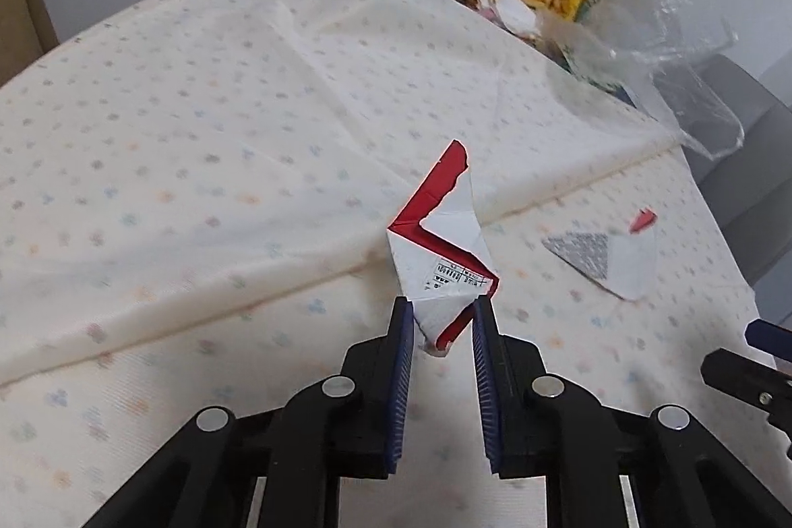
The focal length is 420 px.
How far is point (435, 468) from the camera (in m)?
0.140
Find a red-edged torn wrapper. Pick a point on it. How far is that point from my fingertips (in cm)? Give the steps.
Where the fingertips would meet: pixel (438, 313), depth: about 13.1 cm
Red-edged torn wrapper: pixel (441, 255), depth: about 14.6 cm
Ahead = object depth - fingertip depth = 14.6 - 13.1 = 1.5 cm
Right of the fingertips: about 0.1 cm
Down from the fingertips: about -1.7 cm
Total distance = sqrt(ahead^2 + right^2 + down^2) = sqrt(1.5^2 + 0.1^2 + (-1.7)^2) = 2.3 cm
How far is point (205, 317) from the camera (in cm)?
14.6
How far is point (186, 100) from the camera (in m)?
0.236
